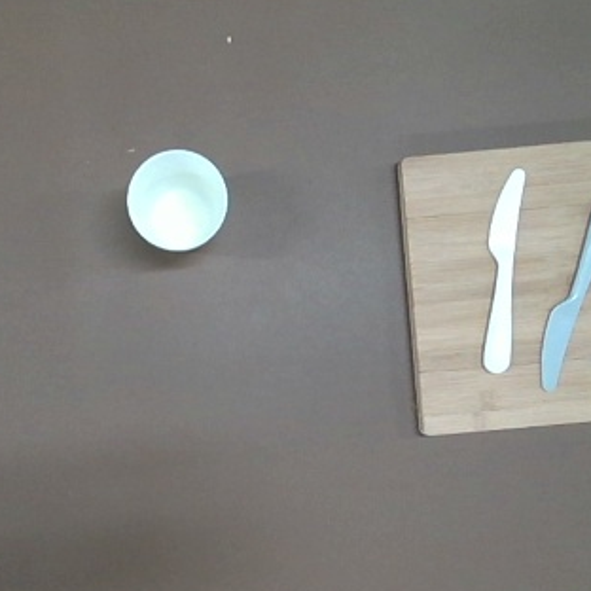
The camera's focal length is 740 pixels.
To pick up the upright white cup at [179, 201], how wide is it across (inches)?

3.2

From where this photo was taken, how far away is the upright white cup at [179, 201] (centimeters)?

60.6

